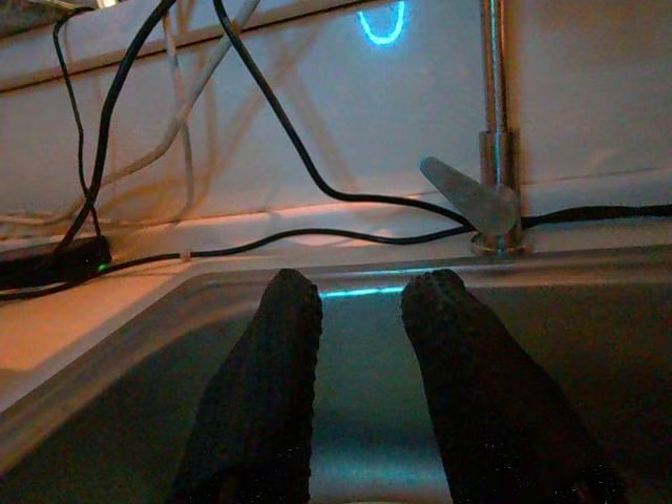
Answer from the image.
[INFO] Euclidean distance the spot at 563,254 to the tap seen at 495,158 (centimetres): 8.2
